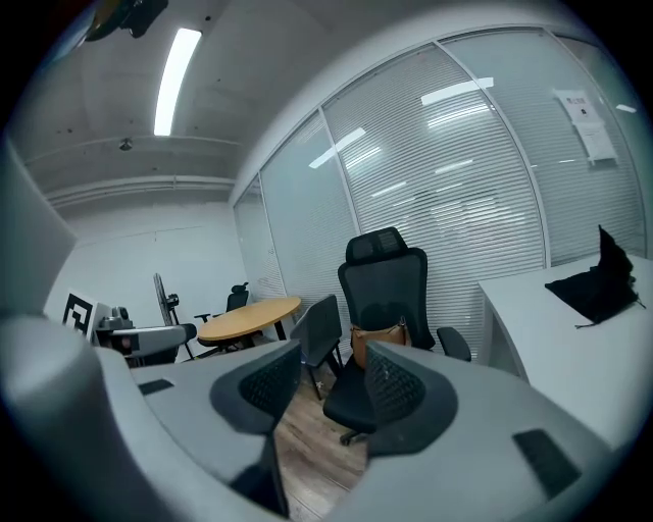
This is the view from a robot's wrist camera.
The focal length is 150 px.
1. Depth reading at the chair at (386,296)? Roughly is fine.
84 cm
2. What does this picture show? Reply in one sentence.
It shows a fisheye view of an office with black chairs, a round wooden table, a white desk and a glass wall with blinds, with grey gripper parts in the foreground.
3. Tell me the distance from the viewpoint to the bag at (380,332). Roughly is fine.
73 cm
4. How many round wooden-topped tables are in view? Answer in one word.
One
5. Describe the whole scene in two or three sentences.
This is an office room seen through a wide fisheye lens, with grey gripper parts filling the bottom of the view. A black mesh office chair with a tan bag on it stands in front of a glass wall with blinds, and a white desk on the right holds a crumpled black fabric item. Further back on the left are a wooden-topped round table, more dark chairs and a plain white wall.
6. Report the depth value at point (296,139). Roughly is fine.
128 cm
